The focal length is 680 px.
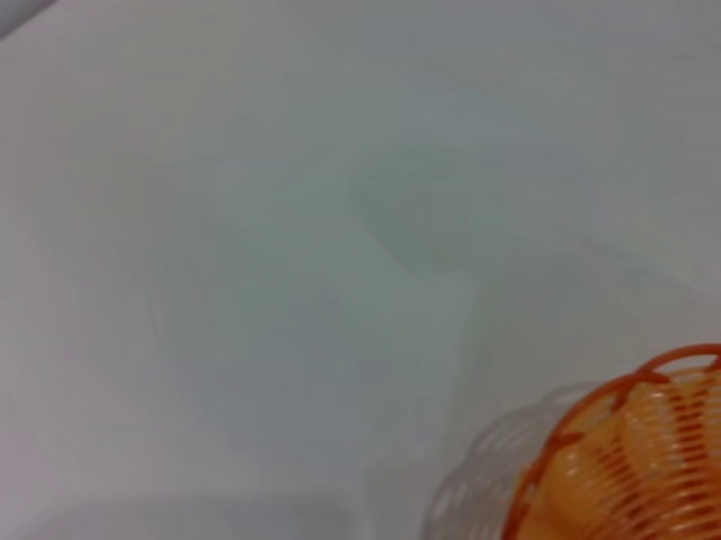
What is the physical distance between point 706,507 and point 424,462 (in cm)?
9.0

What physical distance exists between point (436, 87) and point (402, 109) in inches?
0.90

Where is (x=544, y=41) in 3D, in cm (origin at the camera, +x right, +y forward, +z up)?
(9.6, 34.6, 11.6)

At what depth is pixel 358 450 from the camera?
9.22 inches

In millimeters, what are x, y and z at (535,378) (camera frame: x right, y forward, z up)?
(67, 252, -39)

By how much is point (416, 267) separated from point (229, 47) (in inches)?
5.73

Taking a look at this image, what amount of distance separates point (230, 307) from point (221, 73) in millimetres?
123

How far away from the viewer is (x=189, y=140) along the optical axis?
0.299m

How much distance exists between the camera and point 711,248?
28.9 centimetres

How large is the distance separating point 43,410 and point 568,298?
0.645ft

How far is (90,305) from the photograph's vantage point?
0.840ft

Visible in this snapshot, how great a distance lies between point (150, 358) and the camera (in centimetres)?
24.6

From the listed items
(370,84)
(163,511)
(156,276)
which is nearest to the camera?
(163,511)

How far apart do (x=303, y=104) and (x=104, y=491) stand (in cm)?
18.3

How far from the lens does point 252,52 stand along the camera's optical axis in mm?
328

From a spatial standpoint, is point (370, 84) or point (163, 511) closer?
point (163, 511)

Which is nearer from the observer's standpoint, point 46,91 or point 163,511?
point 163,511

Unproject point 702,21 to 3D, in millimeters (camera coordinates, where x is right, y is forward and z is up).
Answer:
(184, 364, 132)

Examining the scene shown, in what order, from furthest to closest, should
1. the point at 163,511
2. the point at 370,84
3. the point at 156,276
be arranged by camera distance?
1. the point at 370,84
2. the point at 156,276
3. the point at 163,511

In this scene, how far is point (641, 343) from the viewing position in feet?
0.864

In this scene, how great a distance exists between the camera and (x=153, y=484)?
225mm

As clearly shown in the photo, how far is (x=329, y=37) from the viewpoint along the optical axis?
33.7 cm

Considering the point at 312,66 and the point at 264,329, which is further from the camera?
the point at 312,66
